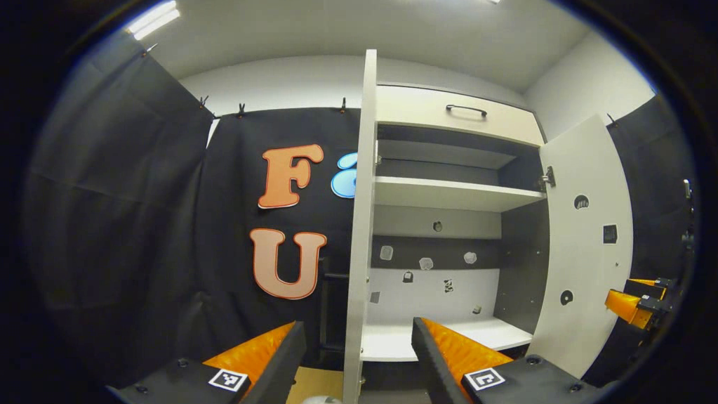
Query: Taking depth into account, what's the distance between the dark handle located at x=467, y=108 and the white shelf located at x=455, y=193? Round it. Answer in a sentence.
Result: A string stretched from the dark handle located at x=467, y=108 to the white shelf located at x=455, y=193 would measure 22 cm.
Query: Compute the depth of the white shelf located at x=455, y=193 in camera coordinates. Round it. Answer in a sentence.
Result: The camera's distance to the white shelf located at x=455, y=193 comes out to 44 cm.
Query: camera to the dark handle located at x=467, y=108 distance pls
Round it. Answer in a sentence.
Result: The dark handle located at x=467, y=108 sits 41 cm from the camera.
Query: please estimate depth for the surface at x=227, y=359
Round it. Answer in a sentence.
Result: The distance between the lens and the surface at x=227, y=359 is 8 cm.
